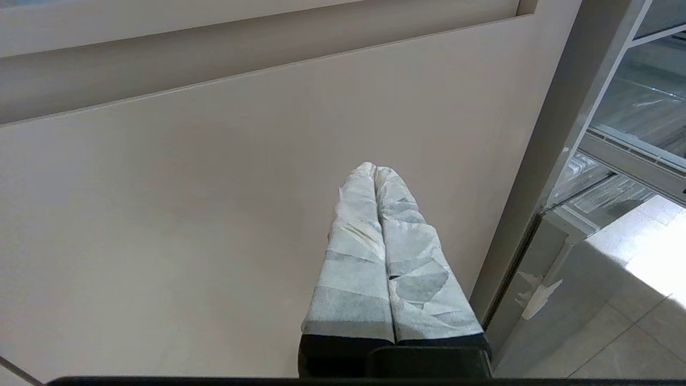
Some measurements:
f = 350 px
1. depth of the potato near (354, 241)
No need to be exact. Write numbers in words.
not in view
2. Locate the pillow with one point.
can't see any pillow
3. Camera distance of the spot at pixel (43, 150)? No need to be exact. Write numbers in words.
one hundred ninety-nine millimetres
